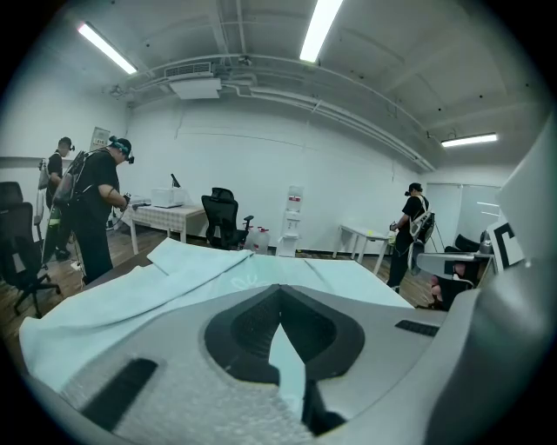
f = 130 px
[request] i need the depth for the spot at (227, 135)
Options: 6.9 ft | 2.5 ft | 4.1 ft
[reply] 6.9 ft
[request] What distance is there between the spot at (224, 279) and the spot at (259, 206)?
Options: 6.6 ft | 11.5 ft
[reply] 6.6 ft
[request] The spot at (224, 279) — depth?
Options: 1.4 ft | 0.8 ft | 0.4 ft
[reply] 1.4 ft
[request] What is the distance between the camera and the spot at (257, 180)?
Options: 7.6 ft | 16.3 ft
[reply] 7.6 ft
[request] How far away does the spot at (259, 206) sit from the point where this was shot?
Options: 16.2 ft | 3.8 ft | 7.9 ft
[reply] 7.9 ft
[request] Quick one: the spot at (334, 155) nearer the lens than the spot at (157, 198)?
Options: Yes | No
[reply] No
